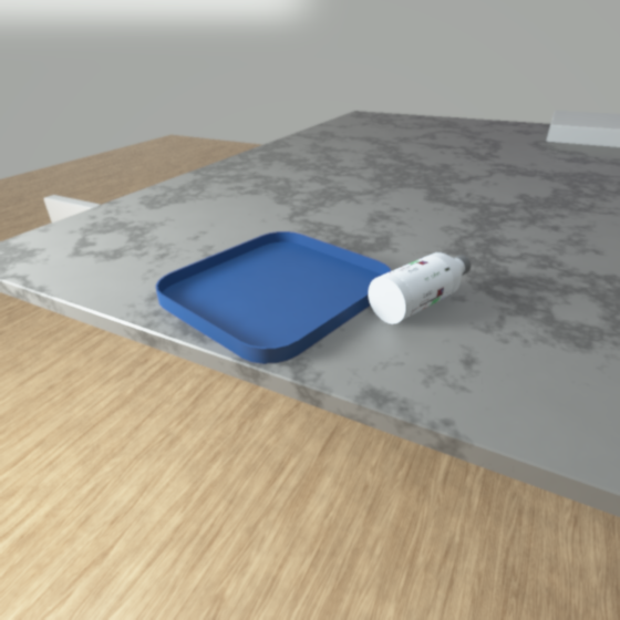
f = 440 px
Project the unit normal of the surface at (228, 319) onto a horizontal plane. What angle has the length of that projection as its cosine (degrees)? 90°
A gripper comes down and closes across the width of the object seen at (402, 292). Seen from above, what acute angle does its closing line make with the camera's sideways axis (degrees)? 52°
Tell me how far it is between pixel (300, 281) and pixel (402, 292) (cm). 19 cm
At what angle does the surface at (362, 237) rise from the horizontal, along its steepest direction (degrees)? 0°
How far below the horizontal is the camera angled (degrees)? 33°
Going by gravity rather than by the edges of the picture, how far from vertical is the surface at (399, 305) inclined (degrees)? 1°
